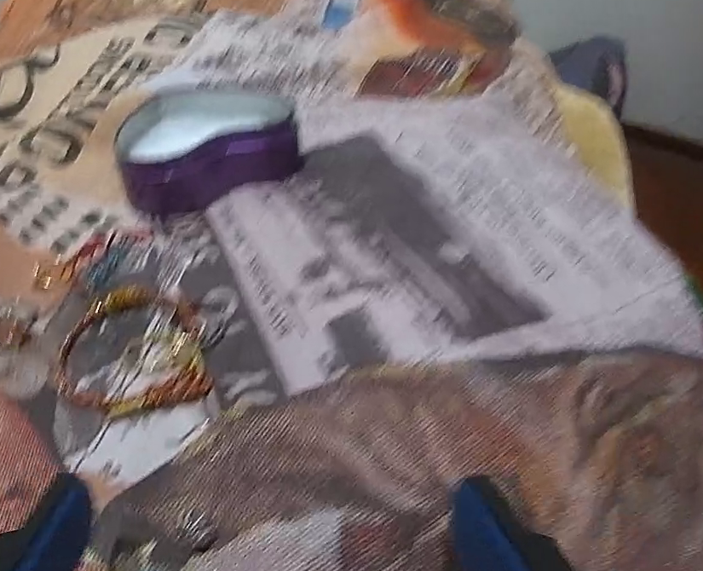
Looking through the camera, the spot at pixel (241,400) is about 16.7 centimetres away.
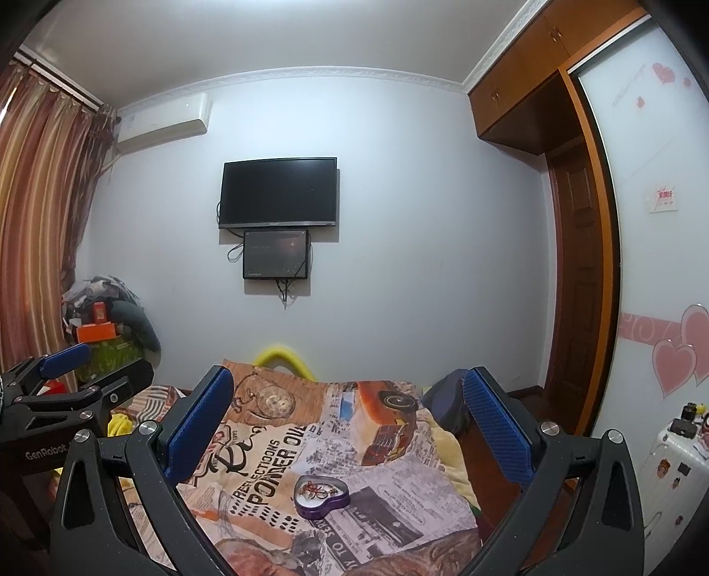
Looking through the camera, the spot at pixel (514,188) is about 170.7 centimetres away.
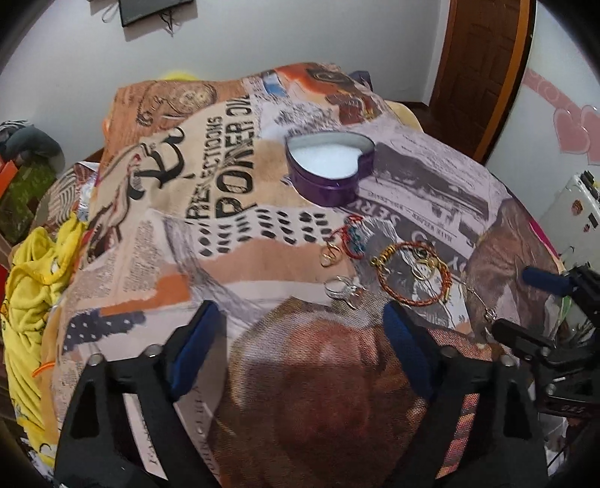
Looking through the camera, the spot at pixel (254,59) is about 102.6 centimetres away.
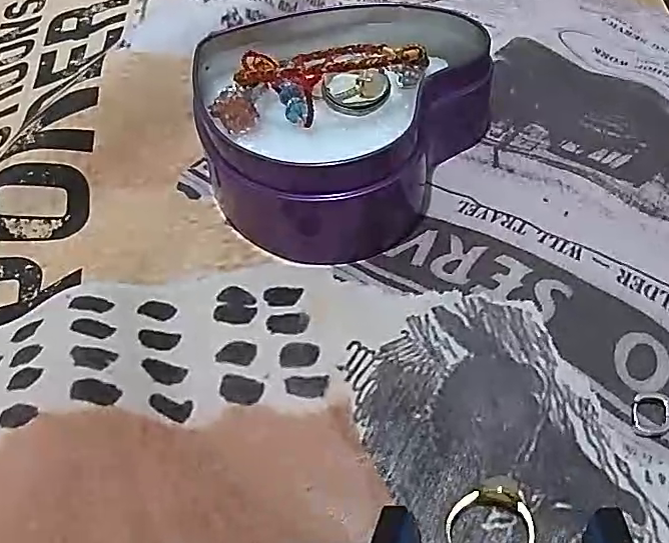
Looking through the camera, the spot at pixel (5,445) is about 11.8 centimetres away.
